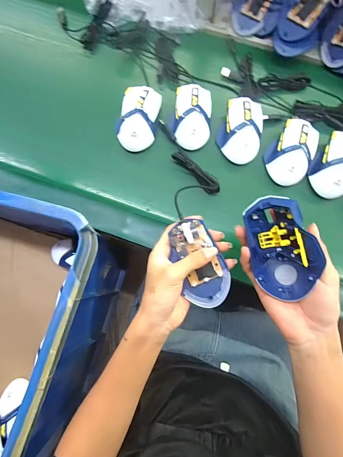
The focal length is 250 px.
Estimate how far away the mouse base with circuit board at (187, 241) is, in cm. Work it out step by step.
Endpoints: (182, 220), (215, 307)
True size ≈ 12.0 cm
Apparent size = √((215 − 182)² + (307 − 220)²) = 93 px
Distance = focal length × true size / apparent size = 250 × 12.0 / 93 = 32.3 cm
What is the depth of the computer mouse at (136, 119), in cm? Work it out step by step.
Endpoints: (144, 85), (131, 152)
True size ≈ 12.3 cm
Apparent size = √((144 − 131)² + (152 − 85)²) = 68 px
Distance = focal length × true size / apparent size = 250 × 12.3 / 68 = 45.2 cm
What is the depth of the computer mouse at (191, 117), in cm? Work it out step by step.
Endpoints: (193, 84), (189, 151)
True size ≈ 12.0 cm
Apparent size = √((193 − 189)² + (151 − 84)²) = 67 px
Distance = focal length × true size / apparent size = 250 × 12.0 / 67 = 44.8 cm
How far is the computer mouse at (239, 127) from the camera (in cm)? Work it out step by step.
Endpoints: (251, 100), (231, 162)
True size ≈ 11.6 cm
Apparent size = √((251 − 231)² + (162 − 100)²) = 65 px
Distance = focal length × true size / apparent size = 250 × 11.6 / 65 = 44.6 cm
